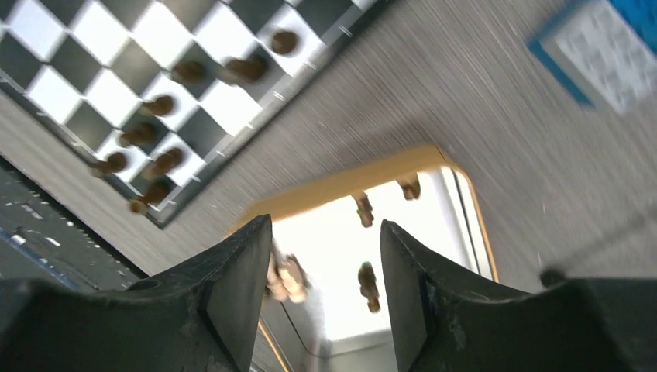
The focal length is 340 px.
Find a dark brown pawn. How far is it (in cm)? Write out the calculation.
Location: (108, 167)
Endpoints: (92, 174), (126, 157)
Apparent size = sqrt((126 - 92)**2 + (174 - 157)**2) = 38 px
Actual size ~ 2.7 cm
Depth = focal length * actual size / apparent size = 340 * 2.7 / 38 = 24.2 cm
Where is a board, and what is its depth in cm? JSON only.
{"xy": [92, 52], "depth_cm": 23.7}
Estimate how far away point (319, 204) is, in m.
0.225
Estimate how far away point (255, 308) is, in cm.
11.9
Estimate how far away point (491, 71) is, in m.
0.240
